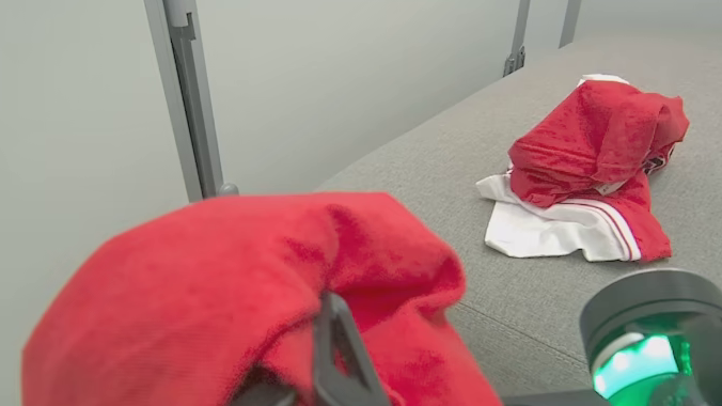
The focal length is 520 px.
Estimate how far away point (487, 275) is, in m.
0.448
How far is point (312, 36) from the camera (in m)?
0.858
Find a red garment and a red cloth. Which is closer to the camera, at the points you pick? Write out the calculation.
Red garment: pixel (614, 128), depth ≈ 42.7 cm
Red cloth: pixel (187, 305), depth ≈ 8.2 cm
Depths: 8.2 < 42.7
Closer to the camera: red cloth
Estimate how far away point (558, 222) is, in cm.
46.4
